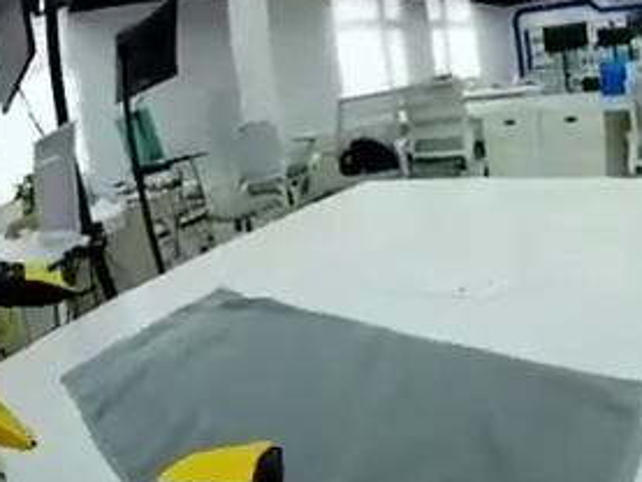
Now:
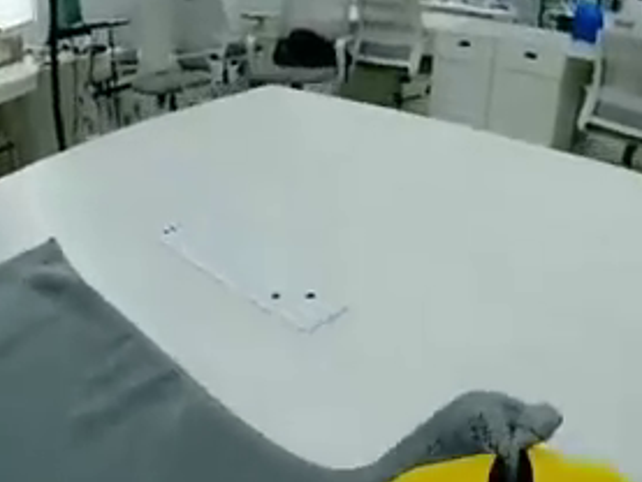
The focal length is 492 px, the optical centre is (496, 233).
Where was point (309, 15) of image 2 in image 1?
[361, 125]
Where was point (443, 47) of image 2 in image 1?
[492, 129]
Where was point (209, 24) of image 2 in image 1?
[268, 150]
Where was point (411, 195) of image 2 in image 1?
[525, 224]
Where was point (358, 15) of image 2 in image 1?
[406, 116]
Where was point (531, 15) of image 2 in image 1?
[558, 84]
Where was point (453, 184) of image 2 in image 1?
[552, 212]
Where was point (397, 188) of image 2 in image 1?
[513, 222]
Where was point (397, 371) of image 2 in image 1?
[562, 306]
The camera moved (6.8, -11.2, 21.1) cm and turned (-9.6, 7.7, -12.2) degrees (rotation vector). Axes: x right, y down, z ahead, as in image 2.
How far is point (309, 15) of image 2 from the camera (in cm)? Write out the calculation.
Same point in image 1: (361, 125)
Lens distortion: too large to triangulate
Depth by eye ≈ 261.3 cm
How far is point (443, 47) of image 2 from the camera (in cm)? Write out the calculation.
Same point in image 1: (492, 129)
Lens distortion: too large to triangulate
Depth by eye ≈ 268.2 cm
